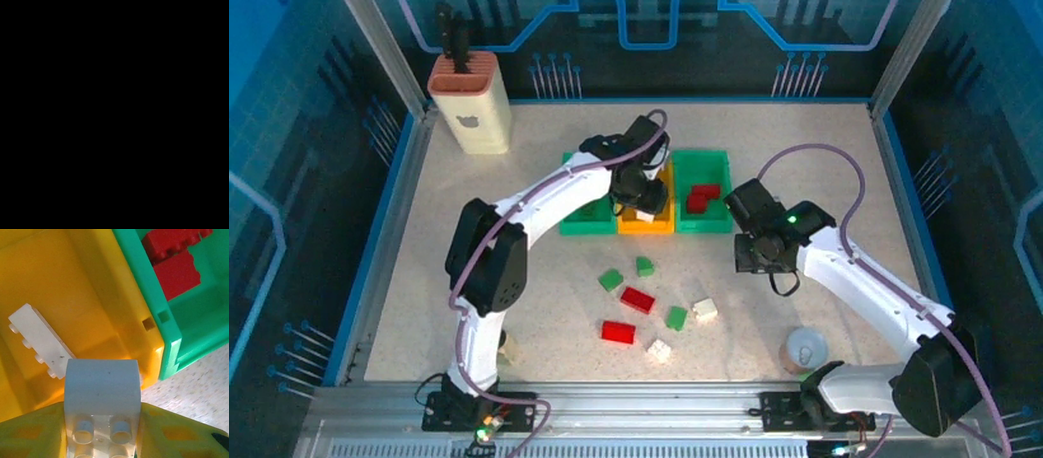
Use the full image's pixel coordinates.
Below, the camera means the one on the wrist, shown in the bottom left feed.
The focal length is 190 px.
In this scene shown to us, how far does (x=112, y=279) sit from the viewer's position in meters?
0.120

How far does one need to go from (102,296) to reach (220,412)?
18.5cm

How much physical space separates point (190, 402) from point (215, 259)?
0.494 feet

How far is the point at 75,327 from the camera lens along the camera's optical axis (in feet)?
0.588

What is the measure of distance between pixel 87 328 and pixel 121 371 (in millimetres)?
109

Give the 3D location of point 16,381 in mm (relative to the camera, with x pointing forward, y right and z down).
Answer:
(155, -84, 32)

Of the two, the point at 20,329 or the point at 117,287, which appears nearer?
the point at 117,287

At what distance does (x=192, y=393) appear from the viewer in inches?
8.38

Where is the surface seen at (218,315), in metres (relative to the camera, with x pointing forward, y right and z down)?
(0.189, 0.100, -0.027)

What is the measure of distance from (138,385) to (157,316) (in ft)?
0.167

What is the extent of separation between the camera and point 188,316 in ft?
0.658

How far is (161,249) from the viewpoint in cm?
15.8

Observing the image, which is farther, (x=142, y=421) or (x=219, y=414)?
(x=219, y=414)

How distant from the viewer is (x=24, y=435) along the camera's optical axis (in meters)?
0.066

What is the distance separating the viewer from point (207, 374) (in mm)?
215

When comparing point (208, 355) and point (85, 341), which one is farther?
point (208, 355)

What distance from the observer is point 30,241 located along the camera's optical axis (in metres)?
0.167
